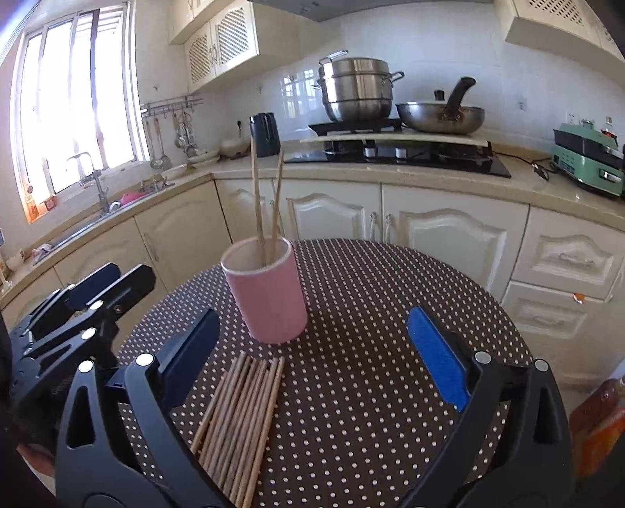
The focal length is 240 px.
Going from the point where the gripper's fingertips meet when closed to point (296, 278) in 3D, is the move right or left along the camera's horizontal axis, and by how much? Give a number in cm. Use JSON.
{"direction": "left", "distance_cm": 2.2}

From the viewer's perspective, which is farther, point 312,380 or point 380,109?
point 380,109

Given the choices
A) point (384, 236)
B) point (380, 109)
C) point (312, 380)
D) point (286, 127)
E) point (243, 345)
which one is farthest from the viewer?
point (286, 127)

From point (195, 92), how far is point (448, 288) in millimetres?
1802

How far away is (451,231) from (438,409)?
49.7cm

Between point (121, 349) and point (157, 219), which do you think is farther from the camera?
point (157, 219)

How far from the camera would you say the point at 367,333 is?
27.4 cm

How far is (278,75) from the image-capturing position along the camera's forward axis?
1.231 meters

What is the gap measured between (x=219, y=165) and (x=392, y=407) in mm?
1367

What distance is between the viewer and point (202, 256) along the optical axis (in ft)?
3.597

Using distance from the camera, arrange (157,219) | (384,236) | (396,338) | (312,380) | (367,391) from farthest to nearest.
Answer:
(157,219), (384,236), (396,338), (312,380), (367,391)

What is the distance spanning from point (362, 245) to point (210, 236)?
2.960 ft

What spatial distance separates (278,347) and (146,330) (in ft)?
0.765

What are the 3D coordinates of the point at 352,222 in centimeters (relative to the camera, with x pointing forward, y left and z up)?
(74.3, -11.6, 5.5)

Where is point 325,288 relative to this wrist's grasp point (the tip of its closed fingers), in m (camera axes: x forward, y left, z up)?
(0.233, -0.016, -0.036)

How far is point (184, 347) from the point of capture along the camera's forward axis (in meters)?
0.077

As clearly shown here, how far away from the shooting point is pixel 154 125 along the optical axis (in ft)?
3.832

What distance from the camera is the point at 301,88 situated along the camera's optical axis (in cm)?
121.2

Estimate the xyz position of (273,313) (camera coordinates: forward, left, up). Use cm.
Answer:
(25.5, 4.5, -8.0)

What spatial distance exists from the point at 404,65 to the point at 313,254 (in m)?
1.011

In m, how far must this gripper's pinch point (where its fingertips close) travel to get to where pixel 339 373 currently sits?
0.148

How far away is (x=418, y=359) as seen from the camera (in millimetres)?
225

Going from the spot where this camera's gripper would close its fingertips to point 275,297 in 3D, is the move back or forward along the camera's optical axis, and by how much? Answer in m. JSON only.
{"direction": "forward", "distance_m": 0.117}

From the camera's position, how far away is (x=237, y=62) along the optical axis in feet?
3.178

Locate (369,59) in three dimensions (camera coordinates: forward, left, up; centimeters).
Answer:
(65.6, -19.3, 63.4)

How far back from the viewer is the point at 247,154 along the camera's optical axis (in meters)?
1.414
